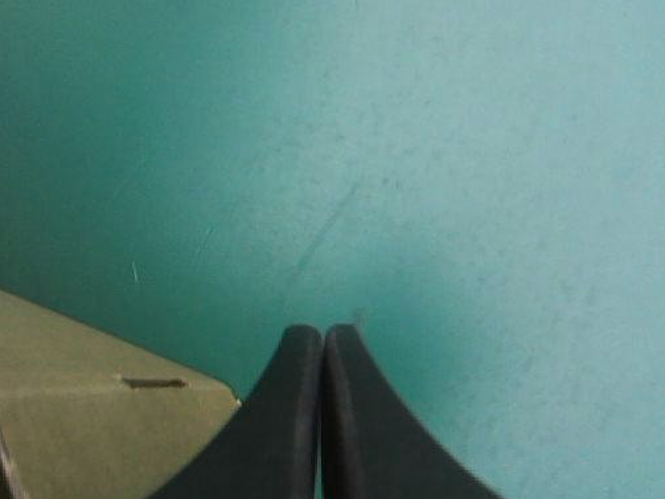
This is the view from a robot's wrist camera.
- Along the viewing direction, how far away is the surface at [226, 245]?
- 273 mm
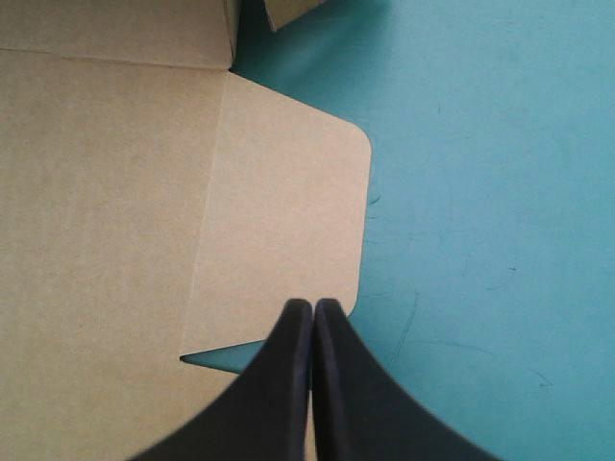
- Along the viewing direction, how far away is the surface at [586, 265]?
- 272 mm
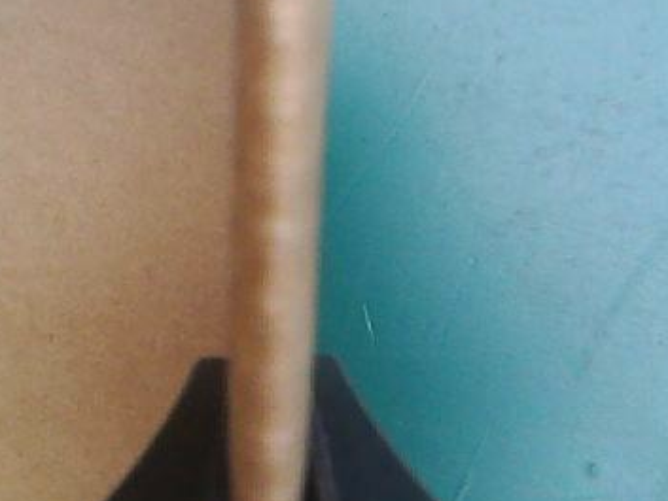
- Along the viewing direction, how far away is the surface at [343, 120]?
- 293 mm
